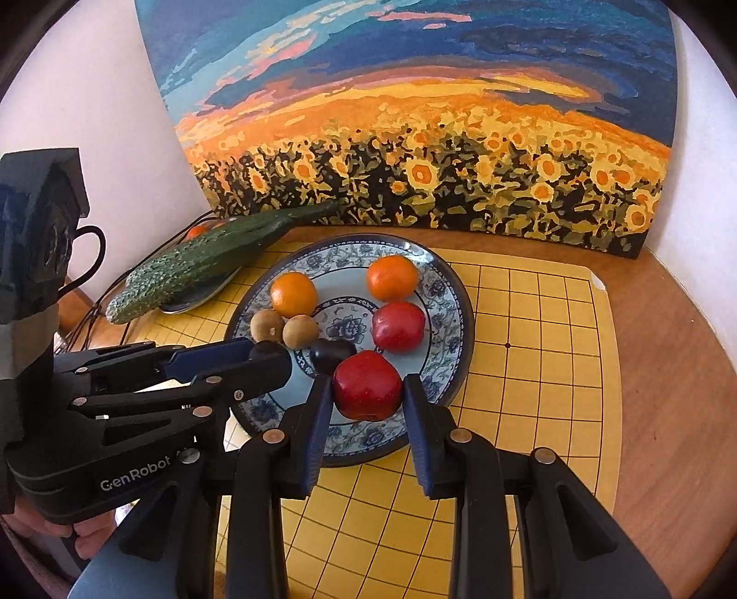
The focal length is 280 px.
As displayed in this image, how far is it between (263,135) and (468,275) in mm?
224

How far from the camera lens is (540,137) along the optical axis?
149 mm

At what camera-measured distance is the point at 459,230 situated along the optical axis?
9.58 inches

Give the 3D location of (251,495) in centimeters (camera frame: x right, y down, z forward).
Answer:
(-2.8, 4.4, 5.2)

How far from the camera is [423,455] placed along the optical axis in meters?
0.072

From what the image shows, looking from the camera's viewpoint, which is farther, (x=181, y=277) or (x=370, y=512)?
(x=181, y=277)

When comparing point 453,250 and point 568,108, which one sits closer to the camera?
point 568,108

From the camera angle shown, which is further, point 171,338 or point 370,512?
point 171,338

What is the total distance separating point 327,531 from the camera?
122 mm

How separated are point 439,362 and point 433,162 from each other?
152mm

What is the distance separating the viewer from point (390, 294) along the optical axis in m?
0.182

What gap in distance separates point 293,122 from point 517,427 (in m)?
0.283

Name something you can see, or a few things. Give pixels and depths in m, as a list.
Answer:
- blue patterned plate (454,300): 0.177 m
- red apple (367,385): 0.109 m
- yellow grid mat (530,369): 0.153 m

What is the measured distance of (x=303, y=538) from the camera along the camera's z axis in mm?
121

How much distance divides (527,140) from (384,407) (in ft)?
0.656

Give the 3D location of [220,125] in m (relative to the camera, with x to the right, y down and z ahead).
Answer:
(-0.153, -0.189, 0.216)

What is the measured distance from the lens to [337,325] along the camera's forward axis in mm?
198

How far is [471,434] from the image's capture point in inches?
3.00
